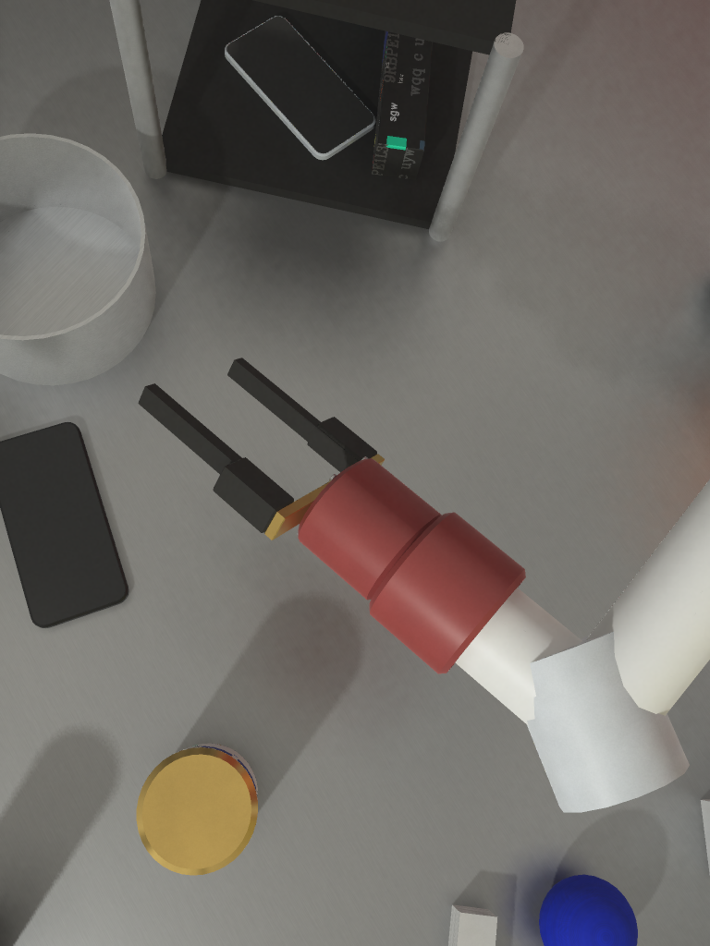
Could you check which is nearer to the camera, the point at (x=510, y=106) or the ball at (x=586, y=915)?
the ball at (x=586, y=915)
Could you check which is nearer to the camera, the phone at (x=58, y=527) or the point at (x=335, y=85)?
the phone at (x=58, y=527)
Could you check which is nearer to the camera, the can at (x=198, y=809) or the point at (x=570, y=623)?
the can at (x=198, y=809)
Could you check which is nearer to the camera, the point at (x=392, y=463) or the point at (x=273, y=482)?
the point at (x=273, y=482)
